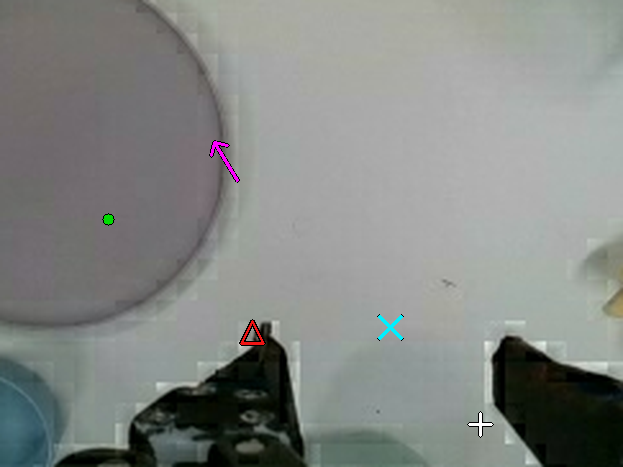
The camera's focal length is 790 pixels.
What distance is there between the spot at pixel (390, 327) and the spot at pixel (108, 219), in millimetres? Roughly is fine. 191
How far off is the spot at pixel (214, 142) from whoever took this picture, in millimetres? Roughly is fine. 500
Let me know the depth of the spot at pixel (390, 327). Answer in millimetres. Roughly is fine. 510
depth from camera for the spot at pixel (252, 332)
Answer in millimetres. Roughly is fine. 500
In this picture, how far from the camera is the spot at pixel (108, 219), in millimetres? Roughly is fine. 487
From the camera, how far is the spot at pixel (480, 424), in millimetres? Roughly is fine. 512
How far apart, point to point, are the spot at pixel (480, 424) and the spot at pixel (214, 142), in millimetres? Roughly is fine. 245
